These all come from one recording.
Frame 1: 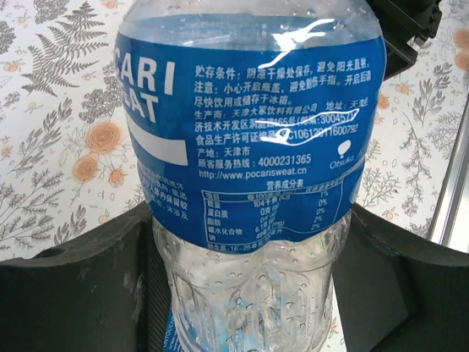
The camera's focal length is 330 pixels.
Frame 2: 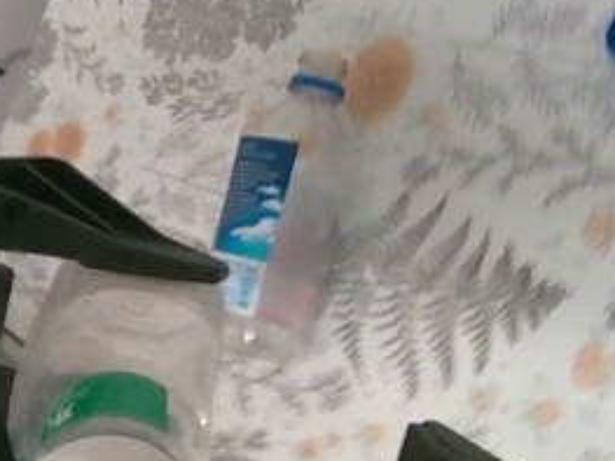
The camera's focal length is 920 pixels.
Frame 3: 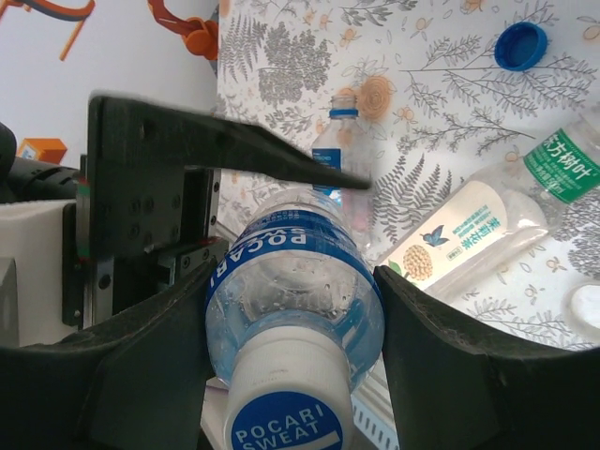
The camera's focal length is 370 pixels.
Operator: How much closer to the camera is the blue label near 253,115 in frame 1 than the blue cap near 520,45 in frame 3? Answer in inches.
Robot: 7.8 in
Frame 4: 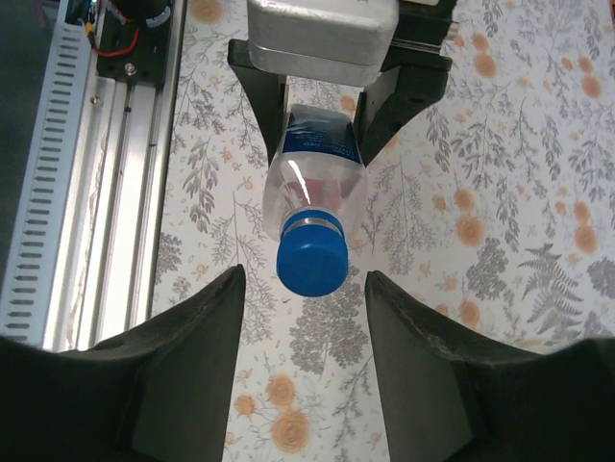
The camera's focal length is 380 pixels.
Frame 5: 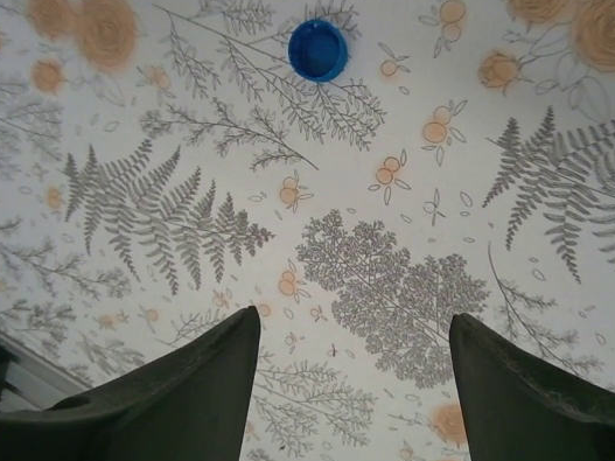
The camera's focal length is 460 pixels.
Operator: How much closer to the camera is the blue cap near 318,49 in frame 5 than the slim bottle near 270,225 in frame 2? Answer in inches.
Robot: 8.2 in
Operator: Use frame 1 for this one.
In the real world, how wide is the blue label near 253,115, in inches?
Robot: 2.0 in
